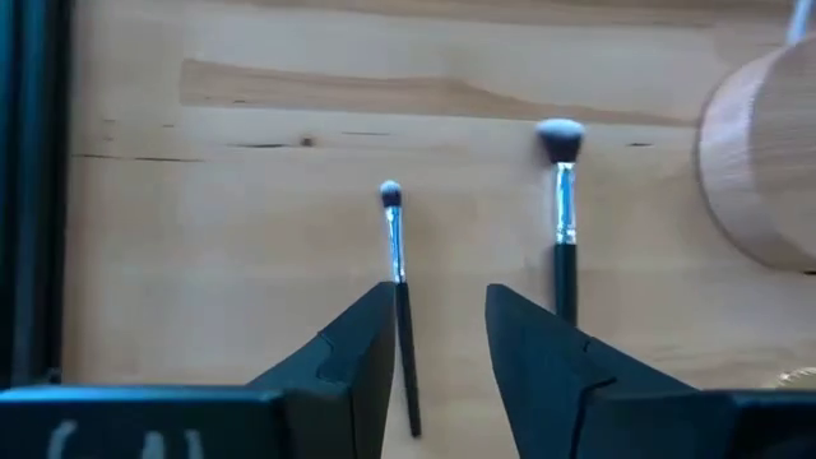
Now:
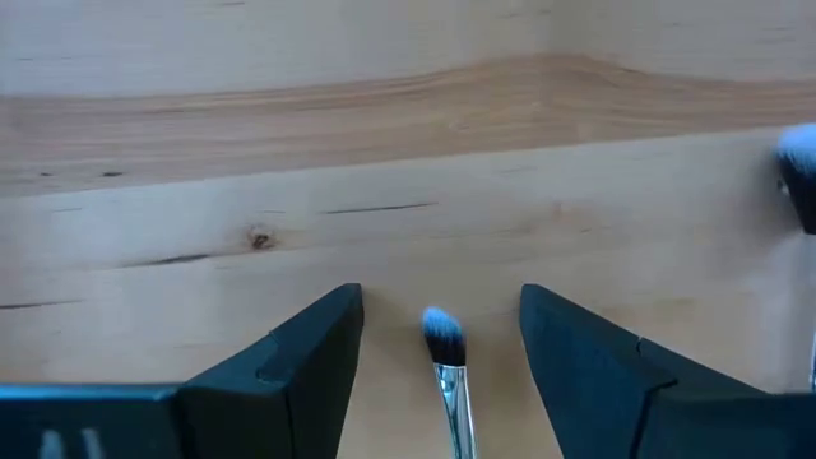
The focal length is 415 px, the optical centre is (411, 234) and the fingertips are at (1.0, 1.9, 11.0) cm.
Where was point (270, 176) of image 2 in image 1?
[316, 113]
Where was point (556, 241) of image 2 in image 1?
[442, 158]
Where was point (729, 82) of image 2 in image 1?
[513, 100]
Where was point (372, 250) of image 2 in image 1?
[361, 152]
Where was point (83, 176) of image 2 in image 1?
[225, 100]
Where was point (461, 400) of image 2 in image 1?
[394, 226]
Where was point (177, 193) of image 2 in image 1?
[270, 114]
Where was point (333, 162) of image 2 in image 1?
[345, 111]
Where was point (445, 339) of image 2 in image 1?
[392, 195]
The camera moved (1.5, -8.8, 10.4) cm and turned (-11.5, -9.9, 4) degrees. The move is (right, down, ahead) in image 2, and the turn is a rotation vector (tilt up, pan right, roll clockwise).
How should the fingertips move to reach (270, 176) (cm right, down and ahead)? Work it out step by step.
Same point in image 1: (316, 113)
Lens distortion: small
With the camera's turn undone = (316, 113) rotated by (11.5, 9.9, -4) degrees = (373, 25)
Shift in y = 25 - 176 = -151 px
Pixels from centre = 25 - 234 = -209 px
Depth = (focal length * move down - pixels from centre * move ahead) / shift = (415 * (-8.8) - (-209) * 10.4) / (-151) = (-3652 - (-2173.6)) / (-151) = -1478.4 / (-151) = 9.8 cm
Right of the camera = (x - centre x) * depth / focal length = (270 - 411) * 9.8 / 415 = -3.3 cm
Down from the camera = (y - centre y) * depth / focal length = (176 - 234) * 9.8 / 415 = -1.4 cm
Offset = (right, down, depth) - fingertips = (-3.3, -1.4, 9.8) - (1.0, 1.9, 11.0) = (-4.3, -3.3, -1.2) cm
Between the fingers? no
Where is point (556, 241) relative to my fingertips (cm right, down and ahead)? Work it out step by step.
Same point in image 1: (442, 158)
Lens distortion: small
With the camera's turn undone = (442, 158) rotated by (11.5, 9.9, -4) degrees = (511, 59)
Shift in y = 59 - 241 = -182 px
Pixels from centre = 59 - 234 = -175 px
Depth = (focal length * move down - pixels from centre * move ahead) / shift = (415 * (-8.8) - (-175) * 10.4) / (-182) = (-3652 - (-1820)) / (-182) = -1832 / (-182) = 10.1 cm
Right of the camera = (x - centre x) * depth / focal length = (556 - 411) * 10.1 / 415 = 3.5 cm
Down from the camera = (y - centre y) * depth / focal length = (241 - 234) * 10.1 / 415 = 0.2 cm
Offset = (right, down, depth) - fingertips = (3.5, 0.2, 10.1) - (1.0, 1.9, 11.0) = (2.5, -1.7, -0.9) cm
Between the fingers? no
